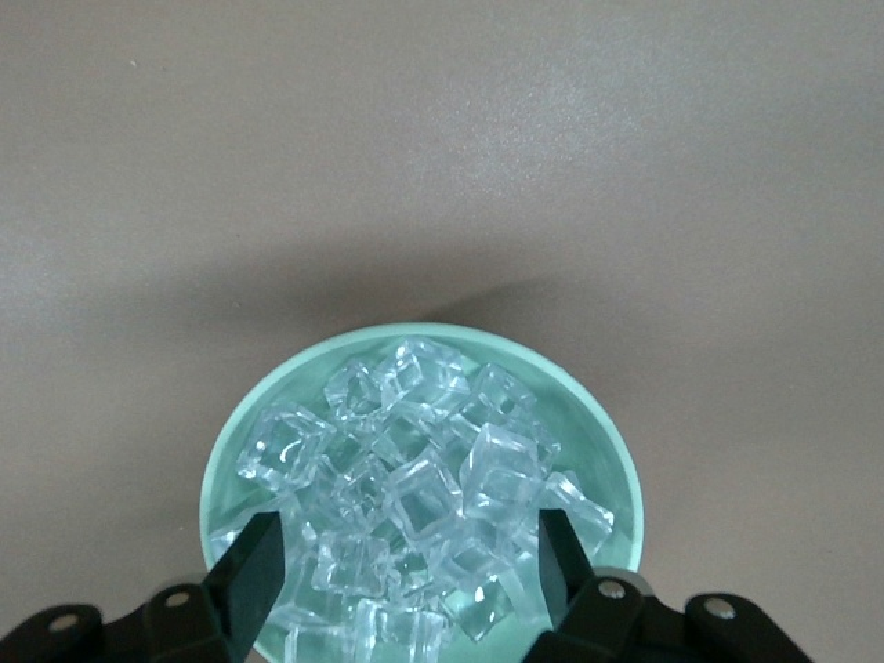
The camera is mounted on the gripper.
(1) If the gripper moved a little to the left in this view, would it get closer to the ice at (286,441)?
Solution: Yes.
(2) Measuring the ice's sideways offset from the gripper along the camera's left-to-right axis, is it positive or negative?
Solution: Negative.
